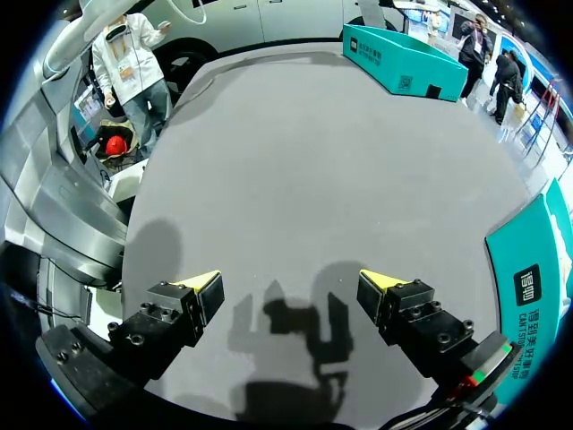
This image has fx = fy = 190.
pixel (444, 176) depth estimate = 24.5 cm
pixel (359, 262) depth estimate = 20.5 cm
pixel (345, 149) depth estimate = 29.0 cm
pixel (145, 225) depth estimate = 26.4 cm
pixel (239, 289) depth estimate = 20.4 cm
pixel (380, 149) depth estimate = 28.4 cm
